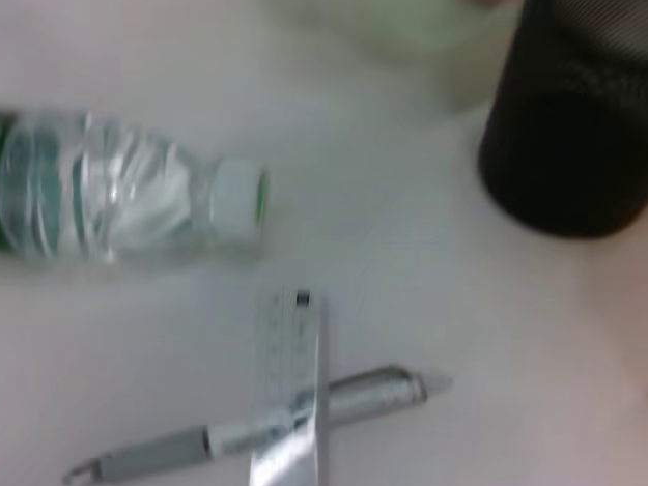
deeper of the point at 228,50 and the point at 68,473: point at 228,50
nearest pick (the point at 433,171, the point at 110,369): point at 110,369
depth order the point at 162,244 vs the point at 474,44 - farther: point at 474,44
